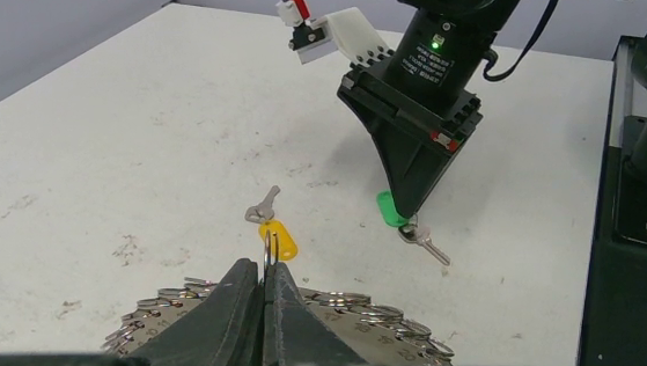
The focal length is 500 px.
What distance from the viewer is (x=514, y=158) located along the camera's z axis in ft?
1.688

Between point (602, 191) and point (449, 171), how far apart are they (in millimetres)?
133

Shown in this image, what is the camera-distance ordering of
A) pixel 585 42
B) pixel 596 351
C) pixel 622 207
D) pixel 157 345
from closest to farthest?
pixel 157 345, pixel 596 351, pixel 622 207, pixel 585 42

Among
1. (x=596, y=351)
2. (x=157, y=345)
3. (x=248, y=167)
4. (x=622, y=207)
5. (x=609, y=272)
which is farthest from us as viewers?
(x=248, y=167)

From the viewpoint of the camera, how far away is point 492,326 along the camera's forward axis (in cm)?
35.9

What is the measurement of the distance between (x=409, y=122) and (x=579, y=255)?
0.180 meters

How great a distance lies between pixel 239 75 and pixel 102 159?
0.224 meters

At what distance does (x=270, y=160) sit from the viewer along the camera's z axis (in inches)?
20.40

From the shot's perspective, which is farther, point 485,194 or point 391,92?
point 485,194

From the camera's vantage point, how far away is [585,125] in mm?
557

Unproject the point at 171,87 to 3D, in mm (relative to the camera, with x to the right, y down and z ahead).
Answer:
(-199, -125, 650)

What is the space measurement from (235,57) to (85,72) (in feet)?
0.706

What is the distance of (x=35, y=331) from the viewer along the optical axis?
354 mm

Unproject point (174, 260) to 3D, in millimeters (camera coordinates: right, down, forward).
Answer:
(-126, 65, 411)

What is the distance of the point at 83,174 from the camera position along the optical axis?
0.508 meters

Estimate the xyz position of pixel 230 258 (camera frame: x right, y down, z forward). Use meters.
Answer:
(-0.078, 0.063, 0.411)

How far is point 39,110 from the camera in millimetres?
615

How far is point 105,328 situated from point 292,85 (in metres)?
0.388

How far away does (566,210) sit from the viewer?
45.3 centimetres

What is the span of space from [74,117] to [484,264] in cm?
49.8

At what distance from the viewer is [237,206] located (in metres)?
0.462

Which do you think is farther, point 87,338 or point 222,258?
point 222,258

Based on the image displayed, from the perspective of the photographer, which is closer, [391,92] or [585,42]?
[391,92]
